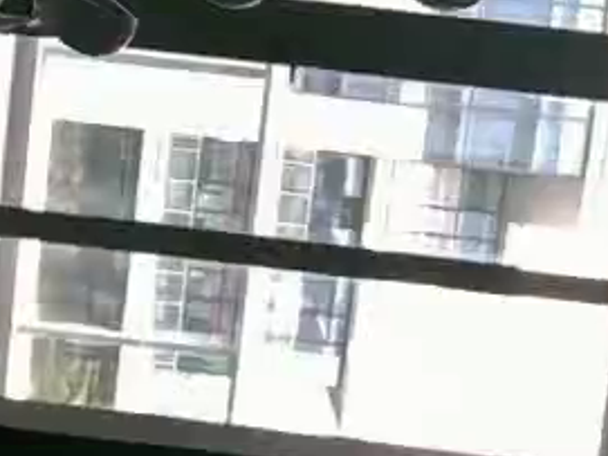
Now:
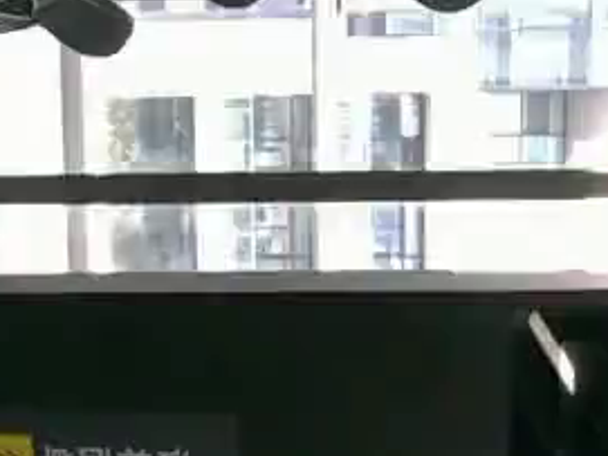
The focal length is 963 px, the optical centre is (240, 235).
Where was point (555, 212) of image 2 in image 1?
[478, 306]
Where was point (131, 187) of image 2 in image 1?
[65, 227]
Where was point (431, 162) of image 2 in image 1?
[369, 227]
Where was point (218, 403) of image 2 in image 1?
out of view
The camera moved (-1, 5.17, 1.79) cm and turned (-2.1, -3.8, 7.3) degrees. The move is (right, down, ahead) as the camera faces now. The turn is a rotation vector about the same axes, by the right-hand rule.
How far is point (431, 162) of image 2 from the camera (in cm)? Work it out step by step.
Same point in image 1: (369, 227)
Lens distortion: small
Corrected for the turn = (369, 227) rotated by (2.1, 3.8, -7.3) degrees = (430, 171)
Disparity in y = 171 - 162 = 9 px, too small to triangulate
Estimated depth: about 256.0 cm
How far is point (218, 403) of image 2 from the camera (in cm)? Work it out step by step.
Same point in image 1: out of view, so can't triangulate
Estimated depth: about 38.7 cm
